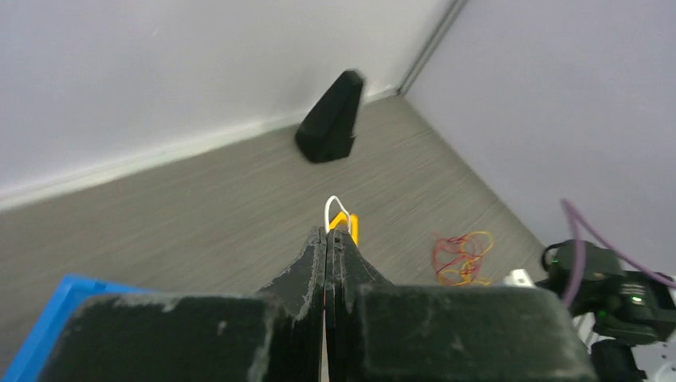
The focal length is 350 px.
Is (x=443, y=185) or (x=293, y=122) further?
(x=443, y=185)

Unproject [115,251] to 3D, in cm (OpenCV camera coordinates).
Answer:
(-32.7, 8.8, 50.1)

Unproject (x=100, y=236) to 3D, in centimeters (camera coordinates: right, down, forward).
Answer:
(-35.1, 6.7, 50.5)

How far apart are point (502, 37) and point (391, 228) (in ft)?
1.74

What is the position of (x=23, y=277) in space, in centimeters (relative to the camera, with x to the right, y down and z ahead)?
(-41.0, 11.2, 44.5)

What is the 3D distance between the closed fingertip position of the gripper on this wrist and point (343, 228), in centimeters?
52.3

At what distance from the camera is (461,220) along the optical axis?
2.652 ft

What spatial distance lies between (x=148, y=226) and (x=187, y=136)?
19.2 cm

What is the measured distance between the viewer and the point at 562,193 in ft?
2.74

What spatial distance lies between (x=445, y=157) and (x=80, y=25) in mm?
796

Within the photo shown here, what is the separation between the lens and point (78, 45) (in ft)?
1.35

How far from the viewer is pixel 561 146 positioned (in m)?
0.80

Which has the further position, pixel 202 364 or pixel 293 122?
pixel 293 122

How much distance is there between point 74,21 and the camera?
15.31 inches

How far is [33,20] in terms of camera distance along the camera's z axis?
1.199 ft

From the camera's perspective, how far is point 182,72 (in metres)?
0.53

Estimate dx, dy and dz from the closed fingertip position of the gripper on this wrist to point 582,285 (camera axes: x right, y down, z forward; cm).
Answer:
(28.0, 8.8, 23.7)

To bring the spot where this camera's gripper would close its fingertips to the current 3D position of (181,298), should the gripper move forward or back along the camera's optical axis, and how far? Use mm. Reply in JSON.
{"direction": "back", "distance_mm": 116}

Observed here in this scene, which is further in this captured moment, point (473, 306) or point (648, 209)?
point (648, 209)

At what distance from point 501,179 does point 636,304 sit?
0.57 metres

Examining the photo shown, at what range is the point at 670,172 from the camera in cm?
67.8

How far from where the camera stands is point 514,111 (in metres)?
0.85

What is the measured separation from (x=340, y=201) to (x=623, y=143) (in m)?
0.61

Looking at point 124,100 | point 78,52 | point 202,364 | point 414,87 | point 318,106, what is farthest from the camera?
point 414,87

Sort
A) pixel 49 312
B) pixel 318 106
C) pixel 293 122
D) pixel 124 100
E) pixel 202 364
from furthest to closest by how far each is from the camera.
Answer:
pixel 293 122, pixel 318 106, pixel 124 100, pixel 49 312, pixel 202 364

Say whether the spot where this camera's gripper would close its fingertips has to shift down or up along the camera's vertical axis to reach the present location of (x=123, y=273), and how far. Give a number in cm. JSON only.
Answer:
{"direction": "down", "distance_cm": 9.9}

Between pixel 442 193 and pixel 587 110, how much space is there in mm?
356
